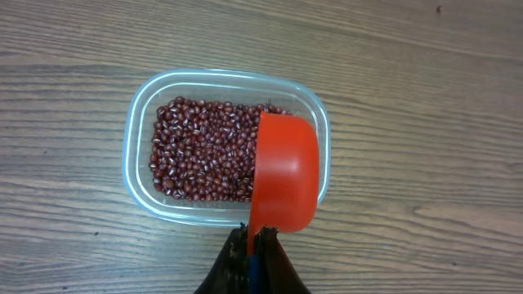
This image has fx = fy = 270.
Order the orange scoop and the bowl by distance to the camera: which is closest?
Answer: The orange scoop.
Taking depth into account, what's the distance between the bowl at [211, 85] and the orange scoop at [286, 189], in mm?
Answer: Roughly 132 millimeters.
Sanity check: how long is the orange scoop really, in mm?
Answer: Roughly 54 millimeters.
From this photo, how wide is the orange scoop, in mm?
Answer: Roughly 29 millimeters.
